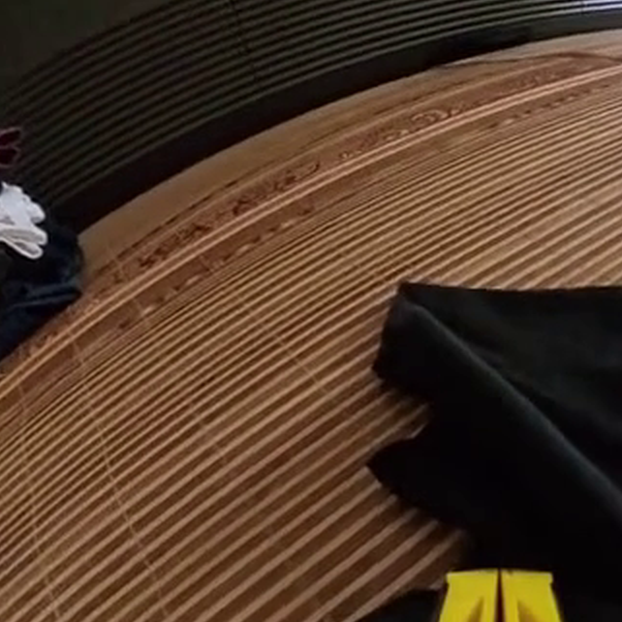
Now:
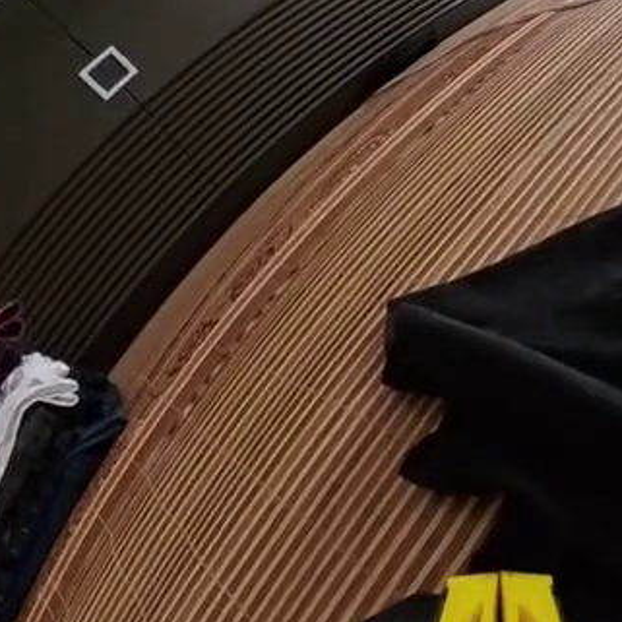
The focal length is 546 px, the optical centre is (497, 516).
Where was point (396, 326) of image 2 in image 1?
[401, 313]
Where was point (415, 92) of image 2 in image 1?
[491, 83]
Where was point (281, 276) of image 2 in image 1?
[294, 210]
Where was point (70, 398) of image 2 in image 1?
[34, 249]
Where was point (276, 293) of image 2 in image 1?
[282, 226]
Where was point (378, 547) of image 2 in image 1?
[310, 540]
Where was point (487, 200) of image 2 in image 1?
[529, 224]
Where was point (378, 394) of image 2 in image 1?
[358, 378]
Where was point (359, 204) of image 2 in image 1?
[398, 171]
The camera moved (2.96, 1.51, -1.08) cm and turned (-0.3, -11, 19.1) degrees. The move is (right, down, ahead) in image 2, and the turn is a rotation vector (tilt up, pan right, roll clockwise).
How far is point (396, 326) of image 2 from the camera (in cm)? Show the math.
Match in image 1: (401, 313)
Lens distortion: too large to triangulate
Estimated depth ≈ 33.5 cm
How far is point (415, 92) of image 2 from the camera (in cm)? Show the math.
Match in image 1: (491, 83)
Lens distortion: too large to triangulate
Estimated depth ≈ 65.2 cm
